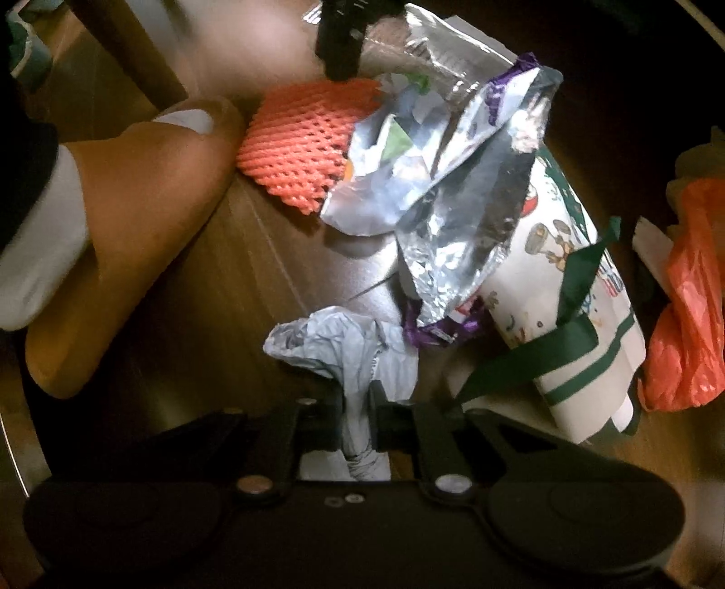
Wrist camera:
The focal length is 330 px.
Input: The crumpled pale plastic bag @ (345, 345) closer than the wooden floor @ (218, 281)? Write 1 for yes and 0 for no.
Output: 1
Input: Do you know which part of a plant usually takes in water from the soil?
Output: The roots
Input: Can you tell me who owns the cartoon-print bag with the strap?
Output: I can't tell who owns it just from looking.
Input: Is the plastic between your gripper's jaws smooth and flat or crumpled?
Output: It's crumpled
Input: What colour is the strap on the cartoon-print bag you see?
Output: Dark green
